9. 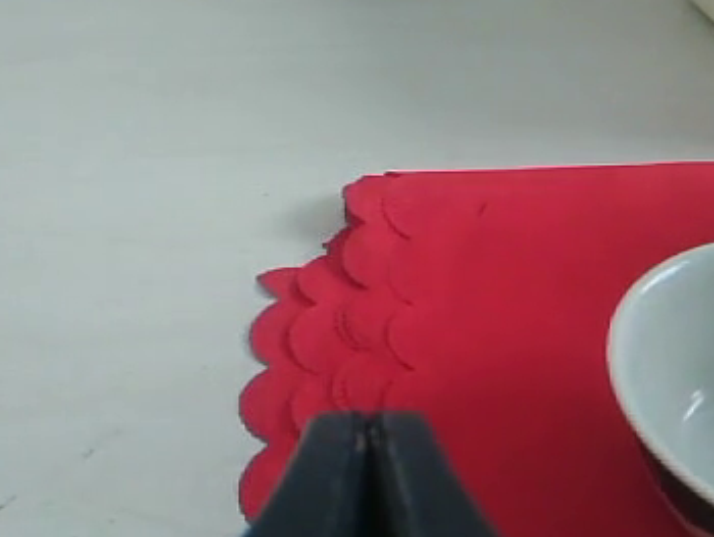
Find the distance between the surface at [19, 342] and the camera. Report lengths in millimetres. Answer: 393 mm
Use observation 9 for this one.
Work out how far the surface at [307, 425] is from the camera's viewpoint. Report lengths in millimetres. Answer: 351 mm
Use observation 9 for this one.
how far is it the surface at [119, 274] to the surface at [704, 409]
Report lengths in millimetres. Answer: 236 mm
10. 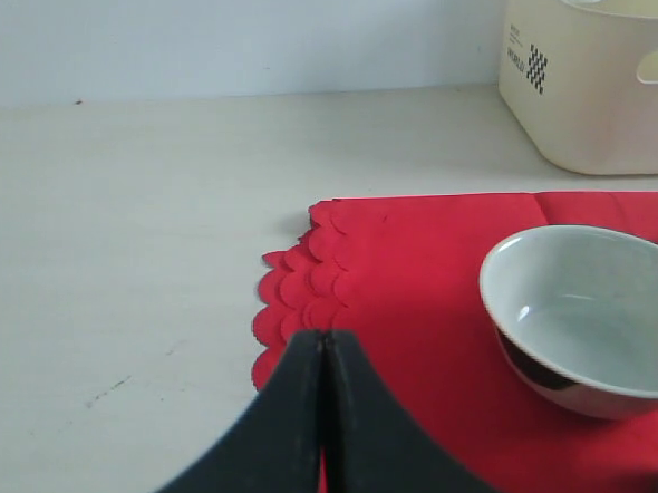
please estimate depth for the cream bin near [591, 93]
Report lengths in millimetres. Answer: 446 mm
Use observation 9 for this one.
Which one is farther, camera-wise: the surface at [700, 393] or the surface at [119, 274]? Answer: the surface at [119, 274]
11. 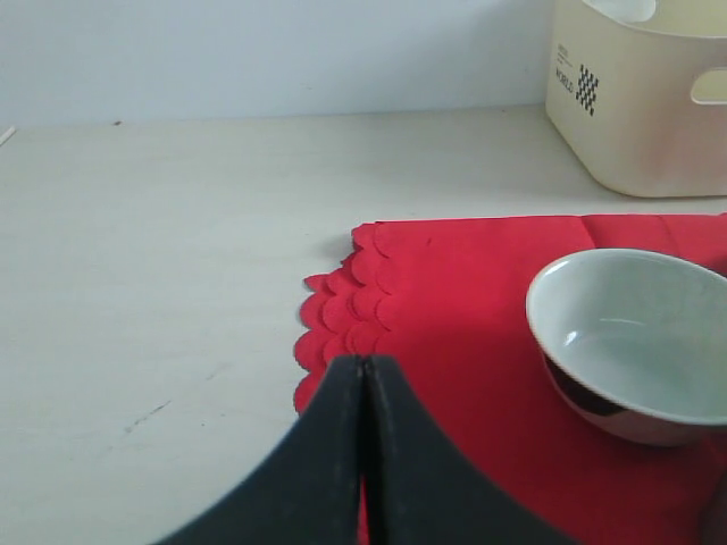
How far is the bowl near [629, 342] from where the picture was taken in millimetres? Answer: 328 mm
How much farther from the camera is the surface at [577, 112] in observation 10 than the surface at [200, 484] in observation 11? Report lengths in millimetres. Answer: 183 mm
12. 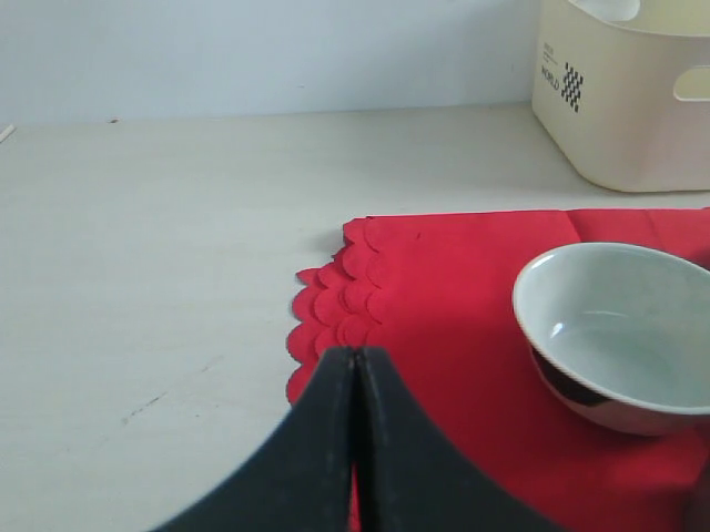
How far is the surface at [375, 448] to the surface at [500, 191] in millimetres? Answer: 454 mm
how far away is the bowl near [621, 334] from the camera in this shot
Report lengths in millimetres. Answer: 326 mm
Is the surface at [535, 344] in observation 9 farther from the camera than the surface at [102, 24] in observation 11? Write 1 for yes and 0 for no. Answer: 0
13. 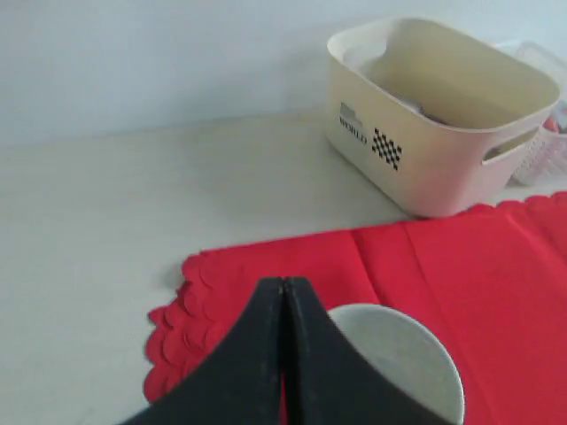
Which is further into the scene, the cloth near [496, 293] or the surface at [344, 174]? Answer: the surface at [344, 174]
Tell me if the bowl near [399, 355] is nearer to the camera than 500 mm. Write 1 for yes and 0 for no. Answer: 1
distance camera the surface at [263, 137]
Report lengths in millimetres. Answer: 627 mm
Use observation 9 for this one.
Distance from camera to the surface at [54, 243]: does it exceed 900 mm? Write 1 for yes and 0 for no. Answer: 0
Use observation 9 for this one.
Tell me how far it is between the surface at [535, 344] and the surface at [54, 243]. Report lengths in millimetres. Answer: 213 mm
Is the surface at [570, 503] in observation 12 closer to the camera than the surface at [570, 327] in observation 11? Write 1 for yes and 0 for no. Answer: 1
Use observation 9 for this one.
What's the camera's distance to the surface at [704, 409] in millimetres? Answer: 343 mm
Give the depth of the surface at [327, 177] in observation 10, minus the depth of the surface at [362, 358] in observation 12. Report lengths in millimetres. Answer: 398 mm
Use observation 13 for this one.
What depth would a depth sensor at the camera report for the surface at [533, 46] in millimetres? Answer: 655 mm
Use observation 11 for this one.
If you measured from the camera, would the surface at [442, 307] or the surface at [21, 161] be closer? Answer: the surface at [442, 307]
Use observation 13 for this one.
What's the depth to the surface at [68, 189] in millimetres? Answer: 548 mm
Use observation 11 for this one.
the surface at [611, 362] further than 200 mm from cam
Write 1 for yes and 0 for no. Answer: 1
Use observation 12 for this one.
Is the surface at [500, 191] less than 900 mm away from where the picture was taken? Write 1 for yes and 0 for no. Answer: 1
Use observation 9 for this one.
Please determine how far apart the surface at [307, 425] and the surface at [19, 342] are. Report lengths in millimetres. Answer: 124 mm
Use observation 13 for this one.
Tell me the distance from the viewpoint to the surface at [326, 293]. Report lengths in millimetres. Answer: 437 mm
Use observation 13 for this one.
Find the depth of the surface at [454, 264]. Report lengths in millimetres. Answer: 465 mm
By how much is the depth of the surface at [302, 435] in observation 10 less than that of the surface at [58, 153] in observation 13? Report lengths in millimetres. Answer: 521 mm
